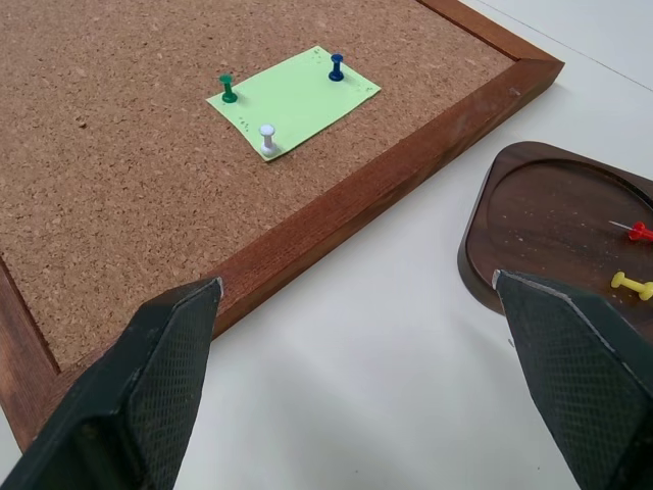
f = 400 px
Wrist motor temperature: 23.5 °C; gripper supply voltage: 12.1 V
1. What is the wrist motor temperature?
23.5 °C
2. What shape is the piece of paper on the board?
The paper is rectangular.
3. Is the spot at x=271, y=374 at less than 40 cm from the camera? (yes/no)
Yes.
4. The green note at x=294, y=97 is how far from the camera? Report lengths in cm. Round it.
About 20 cm.
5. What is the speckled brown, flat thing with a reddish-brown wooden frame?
A cork board.
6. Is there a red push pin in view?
Yes, there is a red push pin in view.
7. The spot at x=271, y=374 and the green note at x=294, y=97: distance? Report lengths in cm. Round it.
About 13 cm.
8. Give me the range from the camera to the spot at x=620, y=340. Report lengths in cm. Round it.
About 6 cm.
